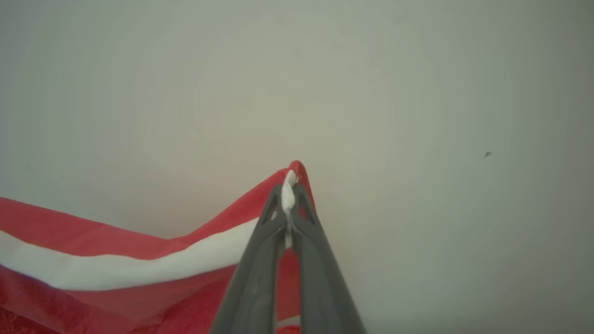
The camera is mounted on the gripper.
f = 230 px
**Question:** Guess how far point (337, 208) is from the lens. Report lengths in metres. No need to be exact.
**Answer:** From where the picture was taken, point (337, 208) is about 0.29 metres away.

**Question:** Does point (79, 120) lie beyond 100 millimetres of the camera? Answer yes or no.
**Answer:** Yes.

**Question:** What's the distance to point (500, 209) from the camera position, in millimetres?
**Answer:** Relative to the camera, point (500, 209) sits at a depth of 264 millimetres.

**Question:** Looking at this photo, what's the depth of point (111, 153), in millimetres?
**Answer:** The range from the camera to point (111, 153) is 294 millimetres.

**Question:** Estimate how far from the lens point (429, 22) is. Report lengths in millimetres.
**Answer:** Point (429, 22) sits 214 millimetres from the camera.

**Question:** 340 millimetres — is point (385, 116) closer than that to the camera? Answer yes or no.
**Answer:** Yes.

